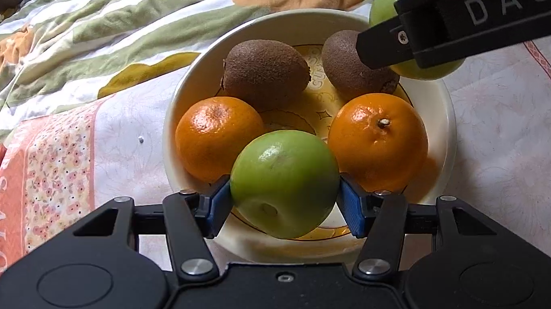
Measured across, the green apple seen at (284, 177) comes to 5 cm.
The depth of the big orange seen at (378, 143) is 16 cm.
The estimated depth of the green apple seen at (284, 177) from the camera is 13 cm.
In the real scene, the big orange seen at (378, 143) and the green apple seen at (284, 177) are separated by 6 cm, point to point.
